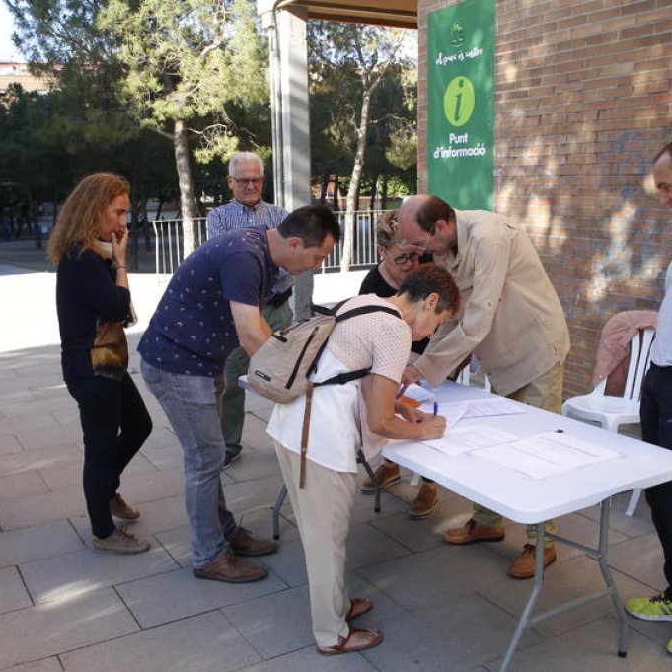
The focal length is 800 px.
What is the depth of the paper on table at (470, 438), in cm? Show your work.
Edge pixels: (422, 442), (518, 437)
Physical size ≈ 34.4 cm
Size in pixels = √((518 − 422)² + (442 − 437)²) = 96 px
Depth = focal length × physical size / size in pixels = 800 × 34.4 / 96 = 286.7 cm
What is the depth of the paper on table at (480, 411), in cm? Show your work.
Edge pixels: (440, 414), (523, 405)
Physical size ≈ 34.0 cm
Size in pixels = √((523 − 440)² + (414 − 405)²) = 83 px
Depth = focal length × physical size / size in pixels = 800 × 34.0 / 83 = 327.7 cm
